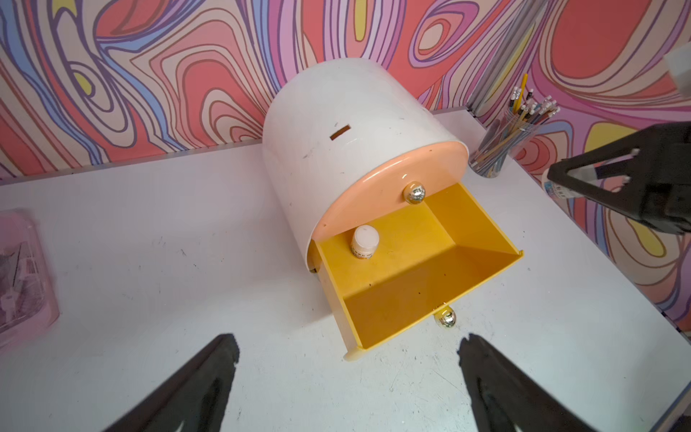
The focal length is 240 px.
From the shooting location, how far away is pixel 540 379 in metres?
0.37

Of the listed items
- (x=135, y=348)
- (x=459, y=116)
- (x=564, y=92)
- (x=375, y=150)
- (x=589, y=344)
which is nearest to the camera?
(x=375, y=150)

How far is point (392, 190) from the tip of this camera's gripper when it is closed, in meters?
0.17

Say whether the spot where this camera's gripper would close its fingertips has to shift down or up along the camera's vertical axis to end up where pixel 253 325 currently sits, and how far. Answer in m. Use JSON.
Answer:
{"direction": "down", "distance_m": 0.104}

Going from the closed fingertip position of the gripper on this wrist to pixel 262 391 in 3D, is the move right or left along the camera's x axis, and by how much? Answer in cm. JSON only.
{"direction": "left", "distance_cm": 11.0}

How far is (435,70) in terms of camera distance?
25.59 inches

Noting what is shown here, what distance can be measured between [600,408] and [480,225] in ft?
1.12

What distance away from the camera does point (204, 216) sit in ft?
1.41

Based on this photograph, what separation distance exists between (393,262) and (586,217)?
0.60 meters

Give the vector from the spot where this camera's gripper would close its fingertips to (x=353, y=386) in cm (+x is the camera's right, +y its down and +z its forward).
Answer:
(0.8, 17.4, 23.7)

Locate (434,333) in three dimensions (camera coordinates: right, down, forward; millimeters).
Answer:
(139, 181, 386)

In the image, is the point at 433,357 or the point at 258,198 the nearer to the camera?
the point at 433,357

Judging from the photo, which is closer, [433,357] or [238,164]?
[433,357]

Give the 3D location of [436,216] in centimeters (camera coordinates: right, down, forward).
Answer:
(13.8, 0.5, 37.4)

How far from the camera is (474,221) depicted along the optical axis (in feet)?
1.05

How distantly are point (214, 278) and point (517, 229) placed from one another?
603 mm

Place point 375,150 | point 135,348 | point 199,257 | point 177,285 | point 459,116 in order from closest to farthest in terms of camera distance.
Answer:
point 375,150
point 135,348
point 177,285
point 199,257
point 459,116

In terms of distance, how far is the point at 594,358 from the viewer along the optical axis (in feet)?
1.33

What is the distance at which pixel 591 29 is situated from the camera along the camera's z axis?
1.699 feet

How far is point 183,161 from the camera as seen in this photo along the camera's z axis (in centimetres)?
48.6

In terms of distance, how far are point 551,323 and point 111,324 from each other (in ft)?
2.26

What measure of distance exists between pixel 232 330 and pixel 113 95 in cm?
41.6

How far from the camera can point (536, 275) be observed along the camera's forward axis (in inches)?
18.63

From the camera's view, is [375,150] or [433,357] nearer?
[375,150]

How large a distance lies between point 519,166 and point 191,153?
80.2cm

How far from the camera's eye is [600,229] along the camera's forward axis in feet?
1.91

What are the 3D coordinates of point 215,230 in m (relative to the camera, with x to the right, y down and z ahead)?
(-0.229, 0.029, 0.419)
